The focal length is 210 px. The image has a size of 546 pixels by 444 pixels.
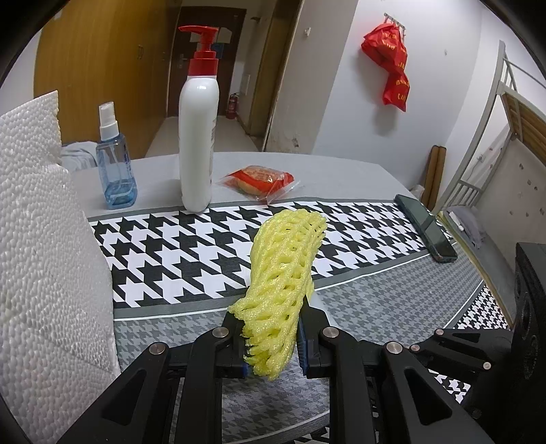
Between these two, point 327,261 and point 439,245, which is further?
point 439,245

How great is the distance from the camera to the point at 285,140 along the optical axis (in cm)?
158.5

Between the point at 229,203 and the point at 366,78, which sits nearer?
the point at 229,203

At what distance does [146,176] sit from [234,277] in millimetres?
214

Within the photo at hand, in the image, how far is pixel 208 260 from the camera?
186 millimetres

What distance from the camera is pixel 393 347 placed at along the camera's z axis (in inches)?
2.54

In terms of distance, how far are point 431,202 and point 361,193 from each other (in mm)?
2130

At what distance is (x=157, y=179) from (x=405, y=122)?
5.671 ft

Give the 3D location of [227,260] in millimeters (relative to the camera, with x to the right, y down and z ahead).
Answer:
(-44, 21, 191)

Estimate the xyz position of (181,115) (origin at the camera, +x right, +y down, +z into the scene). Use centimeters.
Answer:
(-8.2, -10.7, 14.9)

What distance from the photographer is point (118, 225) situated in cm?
18.7

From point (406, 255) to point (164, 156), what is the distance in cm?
40.9

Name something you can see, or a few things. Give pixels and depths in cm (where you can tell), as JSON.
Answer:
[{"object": "yellow foam net sleeve", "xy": [287, 273]}, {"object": "red snack packet", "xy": [261, 179], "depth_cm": 26.0}, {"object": "dark phone", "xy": [427, 229], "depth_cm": 29.3}, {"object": "white styrofoam block", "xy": [41, 256]}, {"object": "white pump bottle", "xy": [199, 143], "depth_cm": 17.1}, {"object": "blue spray bottle", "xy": [116, 171], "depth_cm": 18.0}]

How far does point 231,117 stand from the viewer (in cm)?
298.8

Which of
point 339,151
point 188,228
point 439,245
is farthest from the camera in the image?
point 339,151

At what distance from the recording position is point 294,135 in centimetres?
142.9

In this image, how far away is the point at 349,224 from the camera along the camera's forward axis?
10.59 inches

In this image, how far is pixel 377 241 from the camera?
0.839 feet
